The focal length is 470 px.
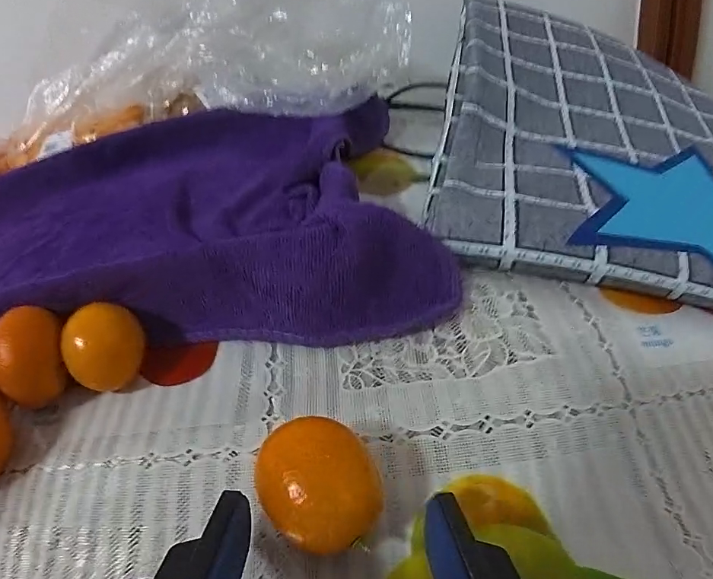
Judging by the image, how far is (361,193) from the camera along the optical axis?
0.880 ft

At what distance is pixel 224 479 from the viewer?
0.426 feet

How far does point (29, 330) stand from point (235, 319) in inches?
3.26

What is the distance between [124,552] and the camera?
4.37 inches

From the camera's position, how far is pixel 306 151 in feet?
0.808

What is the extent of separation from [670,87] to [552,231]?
10.23 inches

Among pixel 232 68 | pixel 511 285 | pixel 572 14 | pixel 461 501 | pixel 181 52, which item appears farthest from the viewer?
pixel 572 14

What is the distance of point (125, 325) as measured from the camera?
158mm

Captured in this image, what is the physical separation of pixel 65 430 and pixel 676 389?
0.233m

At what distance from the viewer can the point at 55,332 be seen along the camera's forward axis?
0.510 ft

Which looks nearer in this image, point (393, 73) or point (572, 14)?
point (393, 73)

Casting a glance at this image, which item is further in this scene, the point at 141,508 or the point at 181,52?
the point at 181,52

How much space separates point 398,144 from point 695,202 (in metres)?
0.197

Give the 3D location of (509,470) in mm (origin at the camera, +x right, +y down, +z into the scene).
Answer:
(46, 52, 126)

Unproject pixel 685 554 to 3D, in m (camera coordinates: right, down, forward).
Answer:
(0.097, 0.069, 0.094)

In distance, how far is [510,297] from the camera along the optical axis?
0.181m

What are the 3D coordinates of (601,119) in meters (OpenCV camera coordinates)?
(0.163, -0.123, 0.274)

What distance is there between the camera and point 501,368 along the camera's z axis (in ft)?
0.509

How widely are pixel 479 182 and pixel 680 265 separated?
10.3cm

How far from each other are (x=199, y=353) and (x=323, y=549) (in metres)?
0.099

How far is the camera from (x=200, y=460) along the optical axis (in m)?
0.135

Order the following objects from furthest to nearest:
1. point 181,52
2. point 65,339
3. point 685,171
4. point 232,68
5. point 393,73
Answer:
1. point 181,52
2. point 232,68
3. point 393,73
4. point 685,171
5. point 65,339
